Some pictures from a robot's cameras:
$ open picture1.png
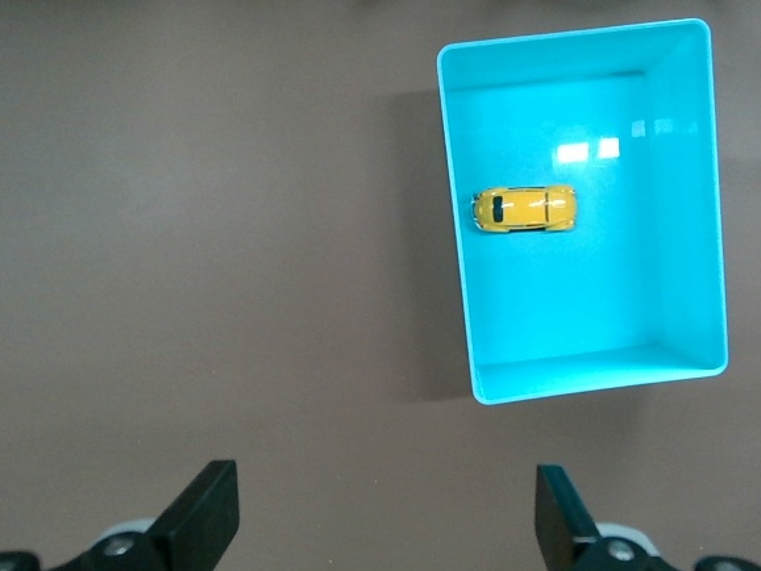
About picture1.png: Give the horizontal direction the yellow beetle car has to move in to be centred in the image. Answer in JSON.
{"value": "left"}
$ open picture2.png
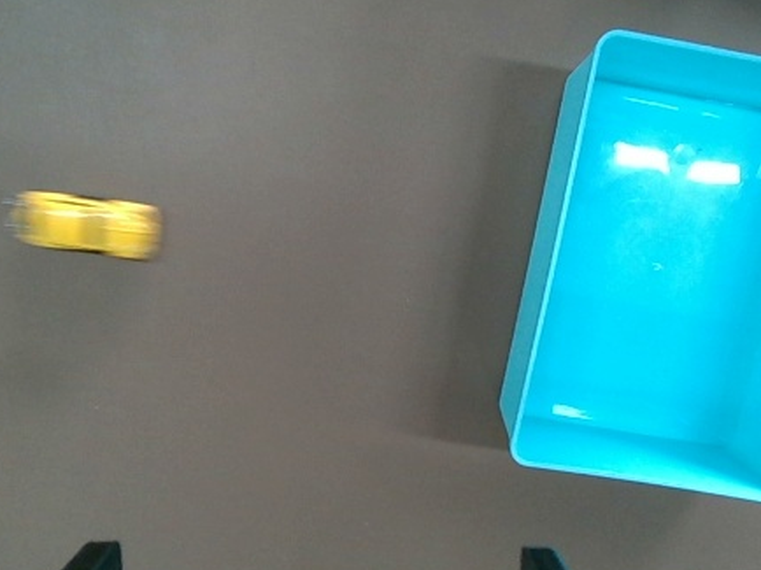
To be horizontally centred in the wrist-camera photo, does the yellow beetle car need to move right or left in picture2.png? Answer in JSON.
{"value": "right"}
